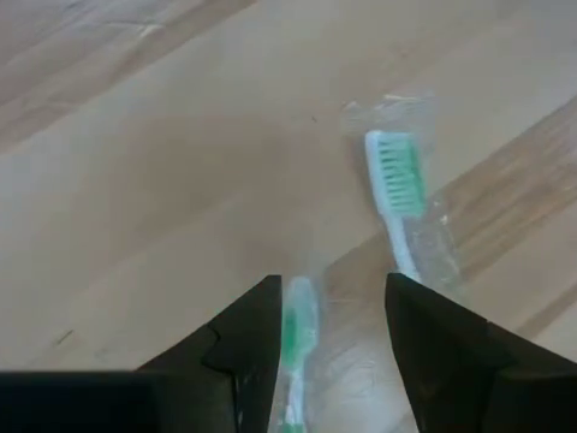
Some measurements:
1. More than 20 cm between the camera and the surface at 399,313? Return a boolean.
False
2. Estimate depth: the surface at 494,132.
14.7 cm
3. Tell me the distance between the surface at 494,132 and the surface at 399,313.
9.4 cm
